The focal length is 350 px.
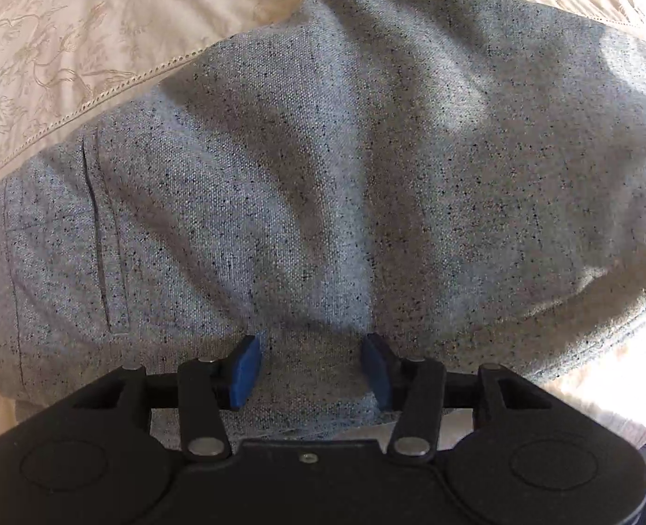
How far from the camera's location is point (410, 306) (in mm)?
136

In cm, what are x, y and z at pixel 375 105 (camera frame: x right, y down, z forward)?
(2.2, -6.7, 13.6)

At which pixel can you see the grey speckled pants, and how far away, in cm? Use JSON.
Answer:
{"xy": [331, 182], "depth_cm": 13.6}

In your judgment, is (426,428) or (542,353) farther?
(542,353)

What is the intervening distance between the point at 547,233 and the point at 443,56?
0.303 ft

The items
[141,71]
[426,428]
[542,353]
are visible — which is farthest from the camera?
[141,71]

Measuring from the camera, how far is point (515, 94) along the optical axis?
132 mm

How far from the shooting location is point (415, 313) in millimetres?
135

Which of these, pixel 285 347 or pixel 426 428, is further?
pixel 285 347

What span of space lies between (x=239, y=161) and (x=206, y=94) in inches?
1.52

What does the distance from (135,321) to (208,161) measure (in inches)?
3.28

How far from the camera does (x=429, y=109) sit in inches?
5.21

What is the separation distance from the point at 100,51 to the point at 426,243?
0.884 ft

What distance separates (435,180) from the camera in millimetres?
132

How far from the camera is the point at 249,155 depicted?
141mm

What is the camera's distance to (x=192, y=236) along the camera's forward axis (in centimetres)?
14.1

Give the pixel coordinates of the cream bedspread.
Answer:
[50, 52]

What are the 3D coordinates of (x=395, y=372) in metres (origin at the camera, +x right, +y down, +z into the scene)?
(0.022, 0.034, 0.102)

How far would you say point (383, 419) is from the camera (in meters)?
0.136
